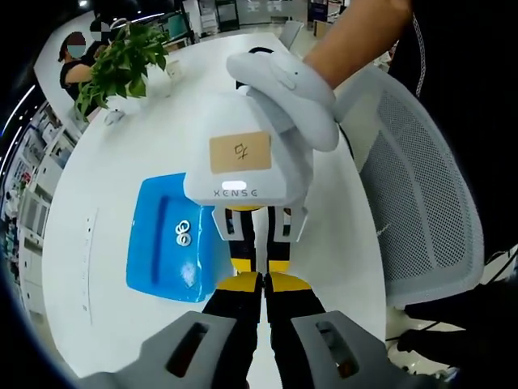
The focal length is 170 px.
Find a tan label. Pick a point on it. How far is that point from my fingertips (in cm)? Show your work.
Where the fingertips would meet: pixel (267, 275), depth ~ 11.6 cm
Tan label: pixel (244, 151), depth ~ 6.7 cm
Ahead = object depth - fingertip depth = 6.7 - 11.6 = -4.9 cm
Right of the fingertips ~ -1.1 cm
Down from the fingertips ~ -7.6 cm
Straight-line distance = sqrt(ahead**2 + right**2 + down**2) = sqrt((-4.9)**2 + (-1.1)**2 + (-7.6)**2) = 9.1 cm
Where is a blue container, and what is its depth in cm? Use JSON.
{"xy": [166, 269], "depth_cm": 20.9}
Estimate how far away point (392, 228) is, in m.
0.229
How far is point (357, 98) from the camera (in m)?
0.292
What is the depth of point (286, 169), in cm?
7.0
